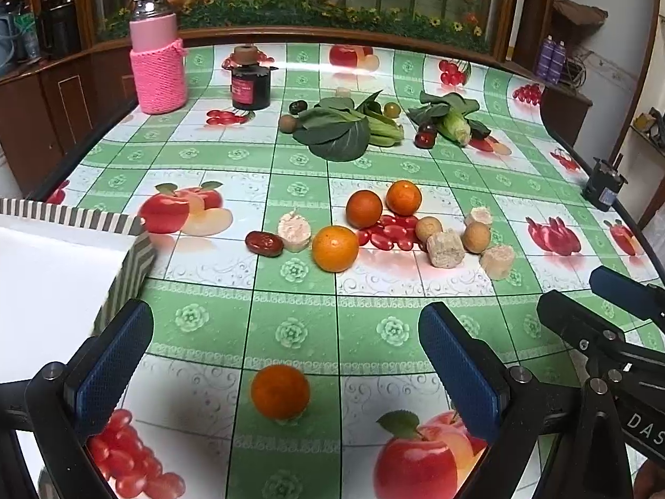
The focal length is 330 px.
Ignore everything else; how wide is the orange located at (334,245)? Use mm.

34

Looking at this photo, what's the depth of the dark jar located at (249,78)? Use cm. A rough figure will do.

42

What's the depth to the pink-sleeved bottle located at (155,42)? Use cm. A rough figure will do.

37

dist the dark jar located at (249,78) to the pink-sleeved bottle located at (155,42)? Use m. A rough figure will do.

0.14

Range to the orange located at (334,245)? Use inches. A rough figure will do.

9

